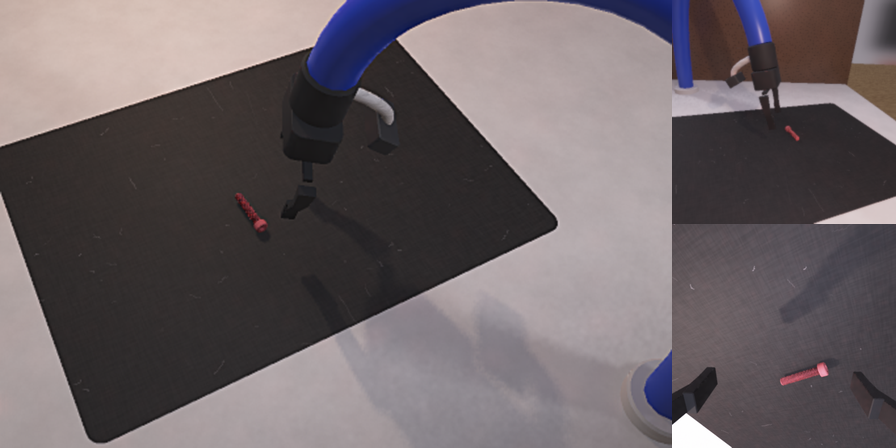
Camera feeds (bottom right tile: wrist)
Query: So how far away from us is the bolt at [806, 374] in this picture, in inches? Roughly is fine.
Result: 7 in
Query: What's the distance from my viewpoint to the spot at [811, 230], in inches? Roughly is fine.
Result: 4 in
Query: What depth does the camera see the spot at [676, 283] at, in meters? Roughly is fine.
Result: 0.15 m
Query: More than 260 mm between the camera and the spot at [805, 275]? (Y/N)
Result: N
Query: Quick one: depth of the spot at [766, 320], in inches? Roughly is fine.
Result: 6 in
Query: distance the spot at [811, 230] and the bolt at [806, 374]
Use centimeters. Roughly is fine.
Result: 14 cm
